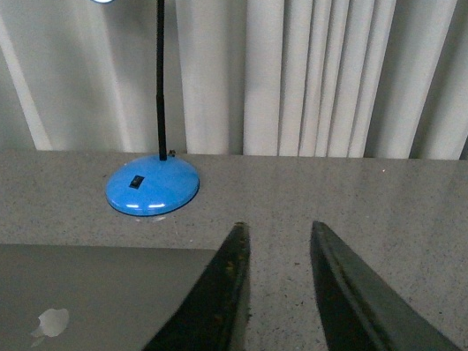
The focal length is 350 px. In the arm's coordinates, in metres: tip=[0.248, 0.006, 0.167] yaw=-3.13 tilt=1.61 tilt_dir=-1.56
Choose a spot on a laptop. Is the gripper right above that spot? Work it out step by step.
Laptop: pixel (37, 302)
Spot straight below the gripper: below the picture
Error right in the picture ≈ -0.222 m
Error up in the picture ≈ 0.165 m
Picture right, in the arm's axes = (cos(yaw), sin(yaw)) = (cos(-3.13), sin(-3.13)) = (-1.000, -0.012)
Picture up, in the arm's axes = (-sin(yaw), cos(yaw)) = (0.012, -1.000)
Move = error right × picture right + error up × picture up = -0.222 × (-1.000, -0.012) + 0.165 × (0.012, -1.000) = (0.224, -0.162) m
Target = tip + move = (0.248, 0.006) + (0.224, -0.162) = (0.472, -0.156) m
Distance to move = √(0.224² + (-0.162)²) = 0.276 m
Lined up (within 0.02 m)? 0.276 ≥ 0.02, so no
